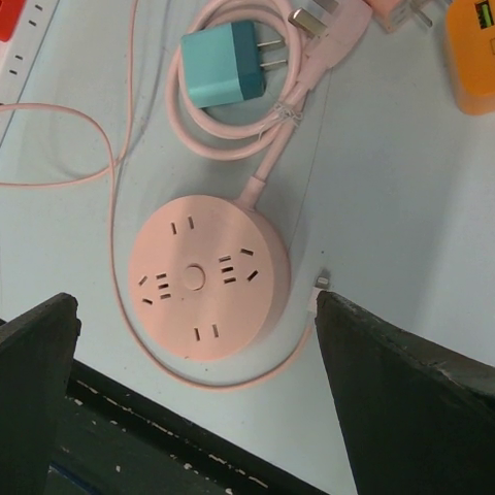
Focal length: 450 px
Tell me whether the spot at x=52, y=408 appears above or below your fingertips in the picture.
below
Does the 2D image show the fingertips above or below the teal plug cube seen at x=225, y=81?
below
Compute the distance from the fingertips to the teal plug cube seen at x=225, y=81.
0.155 meters
